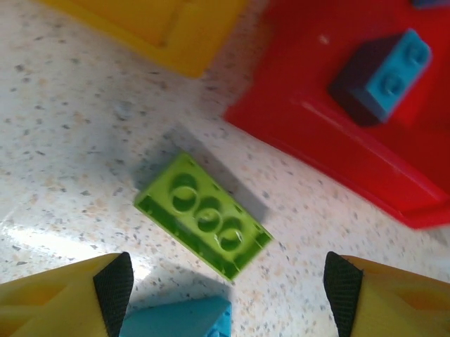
<question>In this view, are the fingertips located to the right of the red container at (337, 140)? Yes or no?</question>
<answer>no</answer>
<question>Seen in the photo, is the red container at (337, 140) positioned left or right of the upside-down lime green lego at (204, 214)?</question>
<answer>right</answer>
<question>To put the blue lego at (178, 320) where the red container at (337, 140) is, should it go right or left in the photo?</question>
<answer>right</answer>
